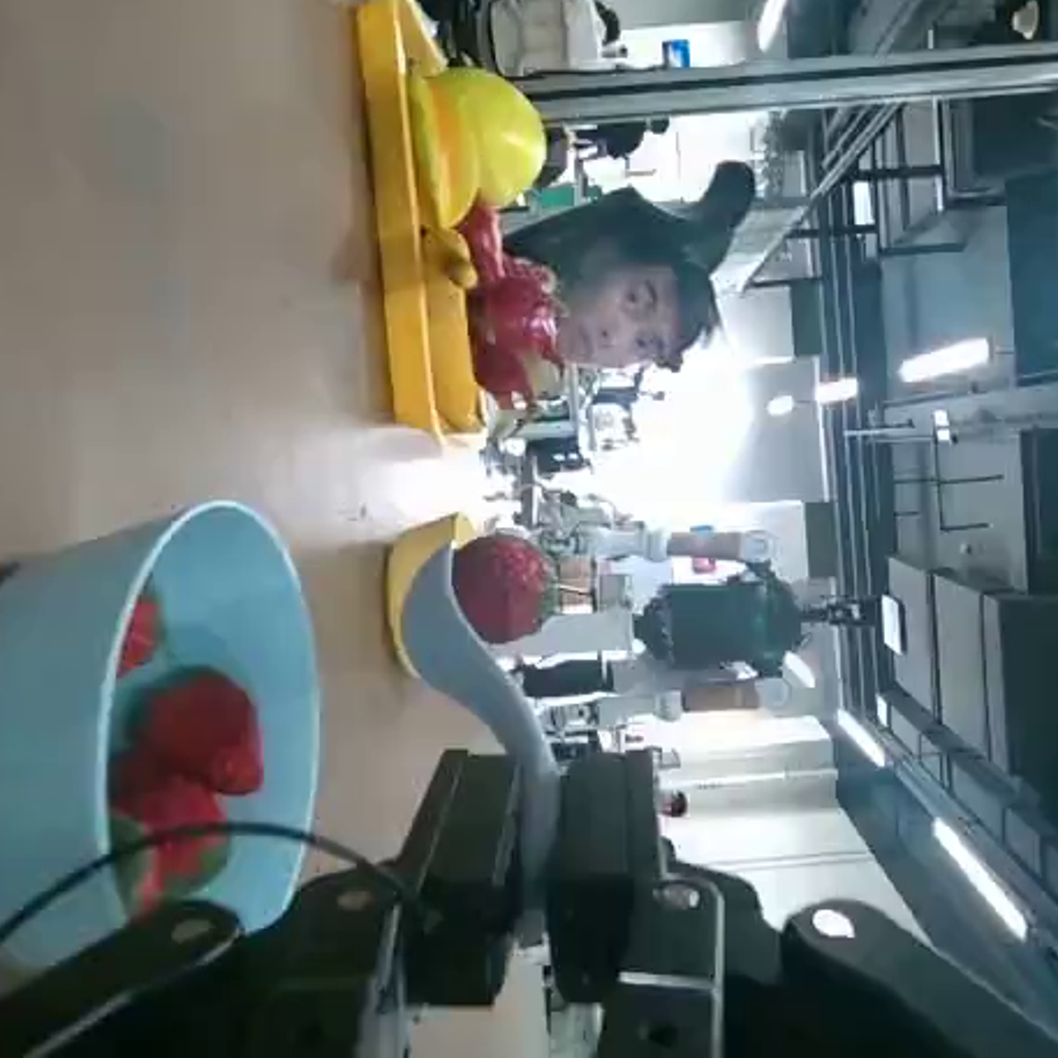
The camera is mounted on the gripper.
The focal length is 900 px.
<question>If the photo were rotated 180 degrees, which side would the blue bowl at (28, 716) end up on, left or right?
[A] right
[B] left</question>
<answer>A</answer>
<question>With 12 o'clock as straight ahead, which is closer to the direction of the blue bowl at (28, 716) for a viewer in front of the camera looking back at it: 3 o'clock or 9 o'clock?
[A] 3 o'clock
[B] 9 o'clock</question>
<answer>A</answer>
